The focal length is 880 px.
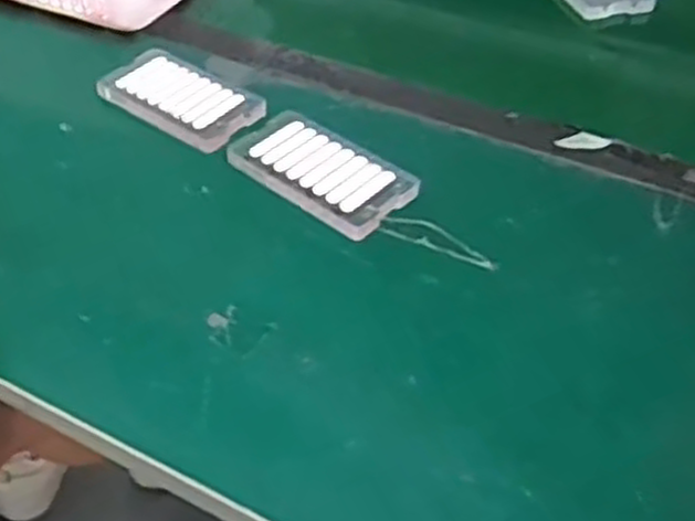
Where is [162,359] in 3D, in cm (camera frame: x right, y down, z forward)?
(-10.7, 5.7, 50.2)

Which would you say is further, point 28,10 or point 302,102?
point 28,10

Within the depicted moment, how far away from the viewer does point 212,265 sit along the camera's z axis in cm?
55.5

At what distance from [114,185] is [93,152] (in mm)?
40

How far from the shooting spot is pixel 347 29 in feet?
6.349

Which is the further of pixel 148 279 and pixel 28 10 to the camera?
pixel 28 10

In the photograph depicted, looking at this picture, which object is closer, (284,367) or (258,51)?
(284,367)

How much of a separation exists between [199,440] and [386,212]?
0.216m

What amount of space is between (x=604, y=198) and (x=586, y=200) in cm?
1.2

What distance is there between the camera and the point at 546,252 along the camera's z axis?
59.2 centimetres

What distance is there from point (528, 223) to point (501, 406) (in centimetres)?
15.3

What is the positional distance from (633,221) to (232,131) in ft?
0.943

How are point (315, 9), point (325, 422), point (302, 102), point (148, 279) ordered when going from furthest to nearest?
point (315, 9) > point (302, 102) > point (148, 279) > point (325, 422)

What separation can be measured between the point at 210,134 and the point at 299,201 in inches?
3.95

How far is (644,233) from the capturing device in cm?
61.3

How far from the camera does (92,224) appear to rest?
579mm

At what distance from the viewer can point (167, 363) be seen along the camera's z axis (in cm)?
50.0

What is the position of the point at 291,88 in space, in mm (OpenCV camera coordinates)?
(-47, -141, 712)

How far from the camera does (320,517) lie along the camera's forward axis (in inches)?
17.14

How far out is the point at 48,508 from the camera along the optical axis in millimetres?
1196

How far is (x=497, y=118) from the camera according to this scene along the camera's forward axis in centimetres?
69.8

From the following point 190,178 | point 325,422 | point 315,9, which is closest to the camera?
point 325,422

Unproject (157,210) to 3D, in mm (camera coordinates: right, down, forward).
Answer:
(-132, -35, 594)
